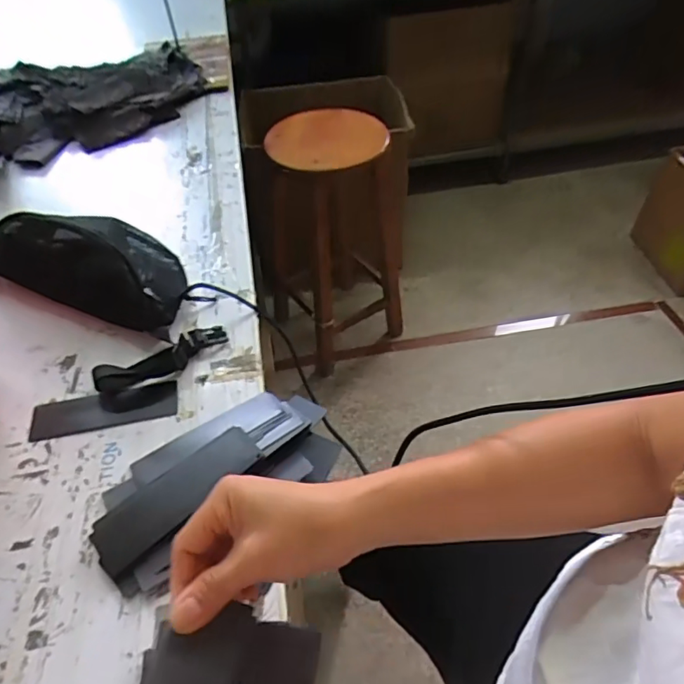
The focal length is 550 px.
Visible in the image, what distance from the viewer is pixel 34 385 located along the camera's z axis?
1.910ft

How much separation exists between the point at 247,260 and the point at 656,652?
60.7cm

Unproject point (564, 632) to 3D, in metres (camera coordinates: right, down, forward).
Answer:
(0.144, 0.188, 0.358)

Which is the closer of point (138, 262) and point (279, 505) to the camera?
point (279, 505)

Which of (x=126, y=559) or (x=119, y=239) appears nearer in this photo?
(x=126, y=559)

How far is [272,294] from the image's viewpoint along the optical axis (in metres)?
1.679

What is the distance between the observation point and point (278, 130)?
1.212 meters

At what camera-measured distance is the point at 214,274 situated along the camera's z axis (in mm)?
700

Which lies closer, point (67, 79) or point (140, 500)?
point (140, 500)

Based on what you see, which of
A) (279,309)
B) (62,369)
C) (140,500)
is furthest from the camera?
(279,309)

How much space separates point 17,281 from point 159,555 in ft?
1.385

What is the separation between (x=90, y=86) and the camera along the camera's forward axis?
3.021ft

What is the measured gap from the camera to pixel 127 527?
465 mm

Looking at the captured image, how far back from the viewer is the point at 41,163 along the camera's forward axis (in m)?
0.878

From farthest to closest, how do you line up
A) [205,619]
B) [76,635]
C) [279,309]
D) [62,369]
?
[279,309] > [62,369] > [76,635] > [205,619]

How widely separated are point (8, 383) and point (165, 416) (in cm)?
18.6

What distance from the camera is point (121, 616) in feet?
1.392

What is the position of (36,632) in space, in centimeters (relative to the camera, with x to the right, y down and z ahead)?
(-23.8, 22.7, 41.9)

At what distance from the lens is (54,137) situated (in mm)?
916

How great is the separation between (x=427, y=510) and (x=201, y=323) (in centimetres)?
38.6

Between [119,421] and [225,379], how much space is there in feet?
0.375

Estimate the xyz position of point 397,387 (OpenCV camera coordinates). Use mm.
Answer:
(158, 129, 1556)

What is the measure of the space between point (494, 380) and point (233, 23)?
1.275 m
